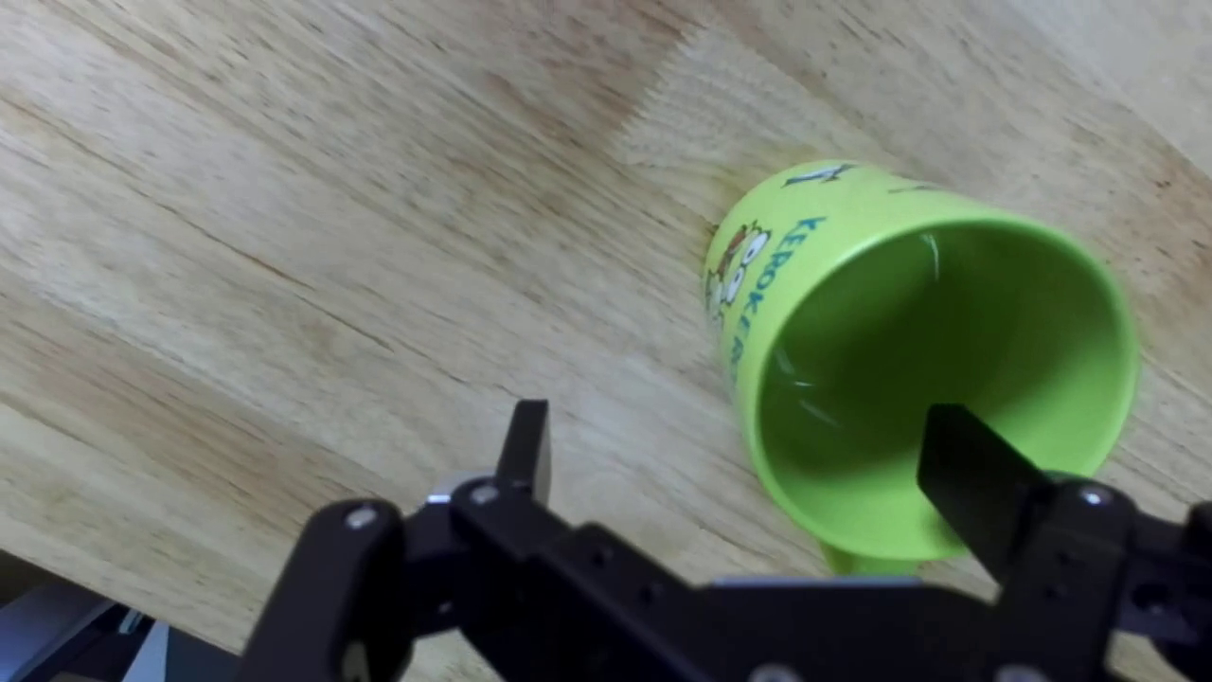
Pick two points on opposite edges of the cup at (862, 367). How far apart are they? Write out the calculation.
Real span ~ 7.7 cm
Opposite edges: (744, 440), (1073, 239)
Span in the image = sqrt((1073 - 744)**2 + (440 - 239)**2) = 386 px
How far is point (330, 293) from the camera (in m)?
0.25
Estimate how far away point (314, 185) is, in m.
0.23
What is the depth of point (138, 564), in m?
0.29
